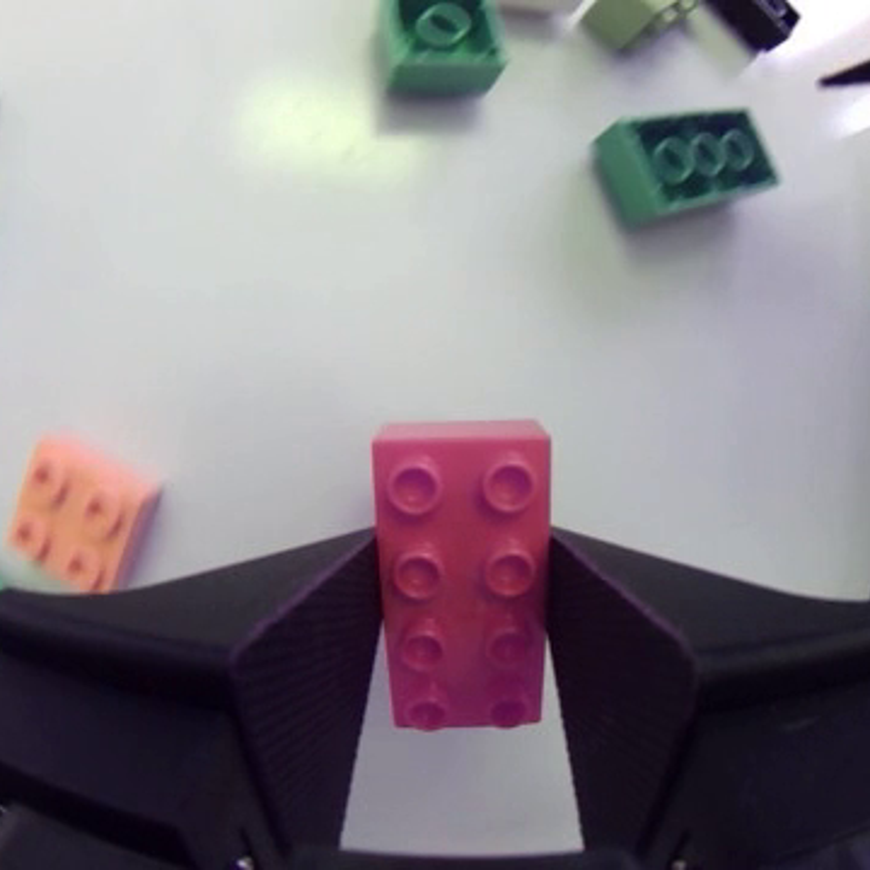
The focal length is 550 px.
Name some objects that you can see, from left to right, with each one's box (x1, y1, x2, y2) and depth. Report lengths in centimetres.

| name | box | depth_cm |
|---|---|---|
| pink toy brick | [10, 437, 160, 592] | 10.2 |
| pink toy brick | [372, 420, 551, 730] | 9.3 |
| green toy brick | [379, 0, 507, 94] | 13.1 |
| green toy brick | [594, 111, 778, 225] | 14.9 |

